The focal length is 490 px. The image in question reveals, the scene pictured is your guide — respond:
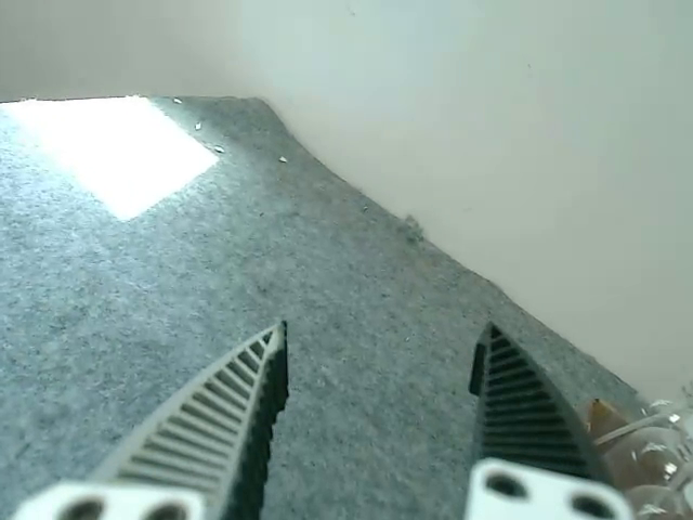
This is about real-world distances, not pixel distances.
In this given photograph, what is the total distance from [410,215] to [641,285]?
231 mm

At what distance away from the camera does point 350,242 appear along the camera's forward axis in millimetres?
471

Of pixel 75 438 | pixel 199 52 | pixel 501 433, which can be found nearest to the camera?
pixel 501 433

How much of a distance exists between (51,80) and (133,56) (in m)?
0.27

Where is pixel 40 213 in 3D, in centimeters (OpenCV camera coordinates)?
(-21.4, -3.4, 34.4)

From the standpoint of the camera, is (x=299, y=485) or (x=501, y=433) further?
(x=299, y=485)

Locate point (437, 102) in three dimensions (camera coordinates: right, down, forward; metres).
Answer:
(0.094, -0.162, 0.494)

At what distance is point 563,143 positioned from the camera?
17.28 inches

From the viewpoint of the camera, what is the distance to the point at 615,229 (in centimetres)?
43.4

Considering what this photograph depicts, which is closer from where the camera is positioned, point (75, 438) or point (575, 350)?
point (75, 438)

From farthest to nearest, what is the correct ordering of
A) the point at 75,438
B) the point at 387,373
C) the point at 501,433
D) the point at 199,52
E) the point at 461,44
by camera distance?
the point at 199,52 → the point at 461,44 → the point at 387,373 → the point at 75,438 → the point at 501,433

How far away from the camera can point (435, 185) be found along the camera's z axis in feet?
1.70

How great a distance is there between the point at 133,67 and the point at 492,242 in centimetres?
61.0

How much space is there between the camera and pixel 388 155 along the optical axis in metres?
0.54

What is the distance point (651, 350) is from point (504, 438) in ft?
1.43

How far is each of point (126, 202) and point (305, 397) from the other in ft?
0.72

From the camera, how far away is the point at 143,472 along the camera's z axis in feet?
0.26

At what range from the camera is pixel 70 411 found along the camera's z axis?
240 millimetres

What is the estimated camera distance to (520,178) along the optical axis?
0.47 m

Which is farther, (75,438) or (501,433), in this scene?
(75,438)

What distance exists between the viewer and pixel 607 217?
43.5cm

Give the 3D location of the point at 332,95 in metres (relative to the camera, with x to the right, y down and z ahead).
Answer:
(-0.014, -0.192, 0.563)

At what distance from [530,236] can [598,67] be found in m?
0.16
